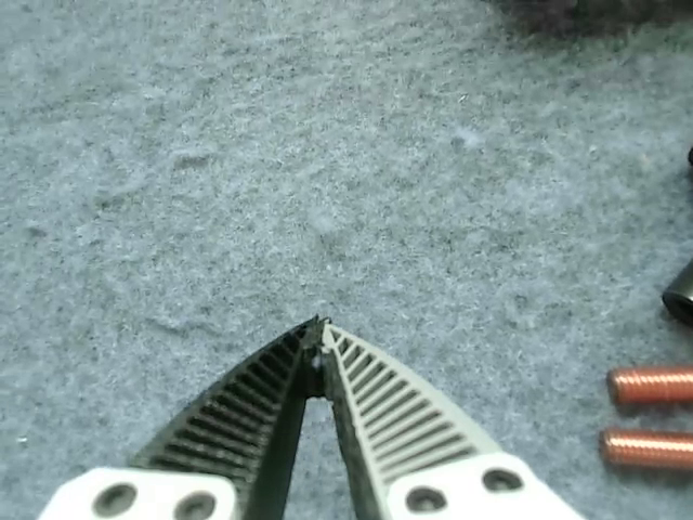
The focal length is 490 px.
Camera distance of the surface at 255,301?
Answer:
0.158 metres
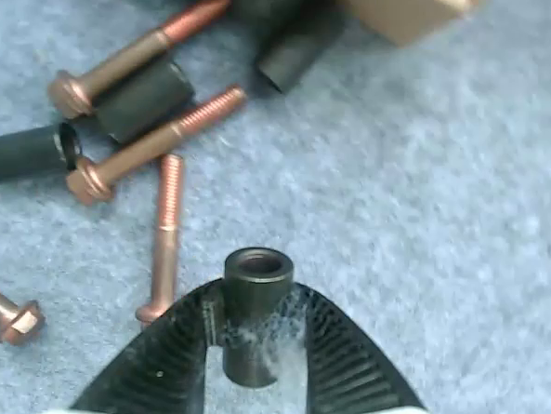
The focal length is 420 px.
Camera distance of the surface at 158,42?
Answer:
0.155 metres
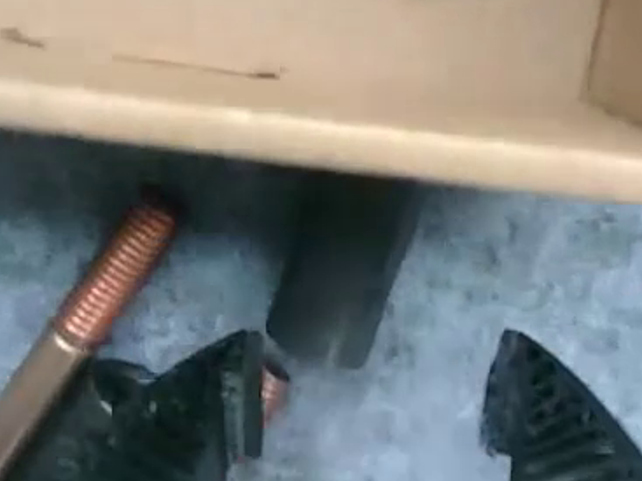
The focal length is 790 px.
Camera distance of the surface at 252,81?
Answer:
0.116 metres
